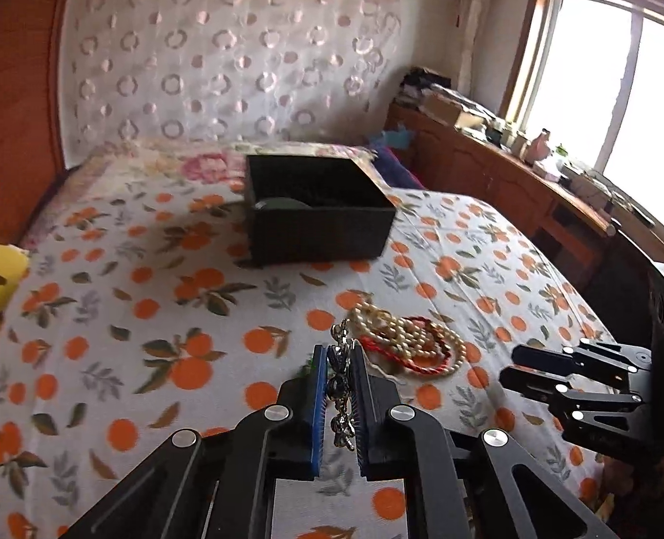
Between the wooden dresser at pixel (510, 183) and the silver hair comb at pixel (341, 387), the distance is 60.3 inches.
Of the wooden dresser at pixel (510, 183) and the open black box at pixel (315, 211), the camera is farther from the wooden dresser.
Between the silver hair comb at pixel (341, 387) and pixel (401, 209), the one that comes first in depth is the silver hair comb at pixel (341, 387).
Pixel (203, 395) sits 6.3 inches from the camera.
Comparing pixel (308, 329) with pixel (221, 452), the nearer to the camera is pixel (221, 452).
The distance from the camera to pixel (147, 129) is 63.1 inches.
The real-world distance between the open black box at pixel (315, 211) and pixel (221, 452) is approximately 7.8 inches.
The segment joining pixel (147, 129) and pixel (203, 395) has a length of 84.1 inches.
